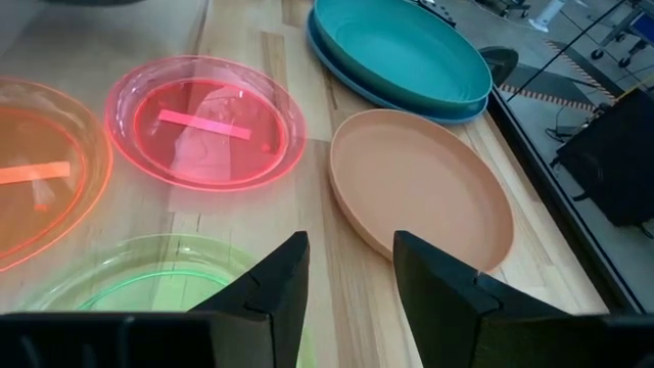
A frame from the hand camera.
Calculate the distance from the point at (x=561, y=111) to the point at (x=103, y=197). I need it in inches. -> Roughly 126.8 inches.
the camera and the point at (x=28, y=209) less than 3 inches apart? -> no
Tell me: the point at (x=113, y=228) or the point at (x=561, y=111), which is nearer the camera? -> The nearer one is the point at (x=113, y=228).
Estimate how far the point at (x=643, y=319) lies from the point at (x=591, y=275) in the physical scene. I need it in inches. -> Estimated: 14.8 inches.
How much further from the camera does the point at (x=399, y=148) appear to be than the point at (x=643, y=319)? I need it in inches. -> The point at (x=399, y=148) sits 12.4 inches further back.
